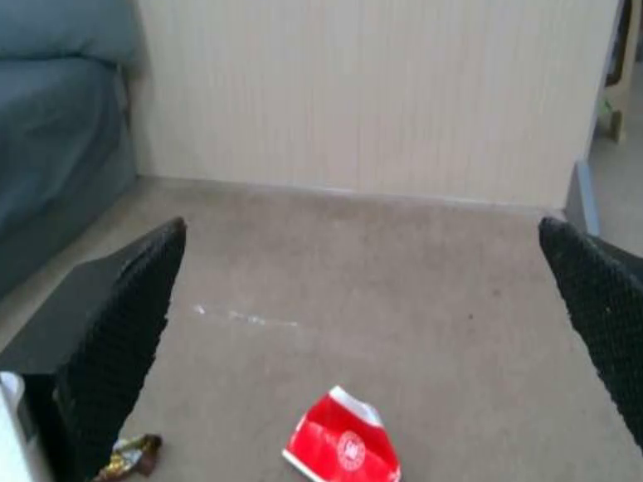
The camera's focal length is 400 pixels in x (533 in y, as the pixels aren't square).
Q: What distance separates the surface at [54, 36] from the camera?
A: 96.5 centimetres
Q: How far is the surface at [611, 114] beyond the surface at [227, 152] as seen from the camera?
A: 24.7 centimetres
Q: In this image, which is closer: the surface at [606, 157] or the surface at [474, 152]?
A: the surface at [474, 152]
Q: What is the distance between the camera and the surface at [432, 263]?
A: 87.7 centimetres
Q: camera to the surface at [382, 435] distance pls
A: 54.5 centimetres
Q: If you stretched a string from the surface at [606, 157] straight to the surface at [54, 36], how long would it be?
A: 159.6 centimetres
